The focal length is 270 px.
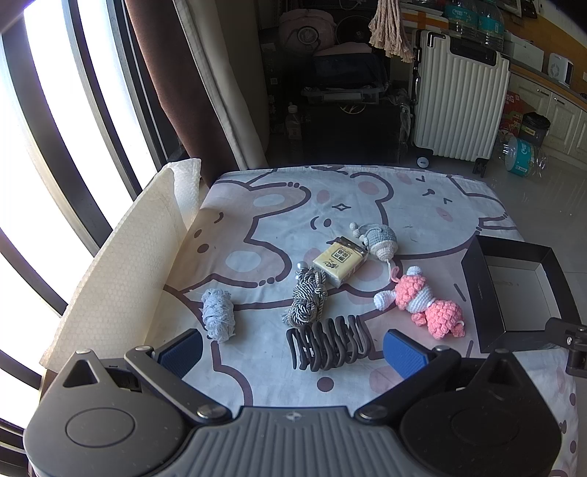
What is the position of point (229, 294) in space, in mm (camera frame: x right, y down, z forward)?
(-94, 40, 404)

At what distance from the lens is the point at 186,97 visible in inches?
17.10

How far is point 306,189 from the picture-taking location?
582mm

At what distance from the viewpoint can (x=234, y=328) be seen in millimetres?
378

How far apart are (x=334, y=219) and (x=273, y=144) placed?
626 mm

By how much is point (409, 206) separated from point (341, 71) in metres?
0.61

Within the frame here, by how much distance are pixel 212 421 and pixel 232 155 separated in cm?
65.2

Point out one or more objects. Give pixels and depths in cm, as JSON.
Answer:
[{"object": "hair clip", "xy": [327, 343], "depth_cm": 31.8}]

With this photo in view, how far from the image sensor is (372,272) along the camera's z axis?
1.401 ft

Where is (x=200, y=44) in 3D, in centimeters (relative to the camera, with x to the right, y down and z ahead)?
(-16.6, -40.3, 35.0)

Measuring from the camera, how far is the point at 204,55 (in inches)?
14.63

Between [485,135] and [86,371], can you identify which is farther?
[485,135]

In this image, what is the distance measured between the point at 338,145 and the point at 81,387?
946 millimetres

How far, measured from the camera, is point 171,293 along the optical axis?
45.2 cm

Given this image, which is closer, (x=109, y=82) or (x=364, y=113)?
(x=109, y=82)

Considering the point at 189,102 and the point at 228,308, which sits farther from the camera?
the point at 189,102

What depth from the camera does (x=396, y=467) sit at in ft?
0.14

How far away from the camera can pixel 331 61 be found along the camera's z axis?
73.9 cm
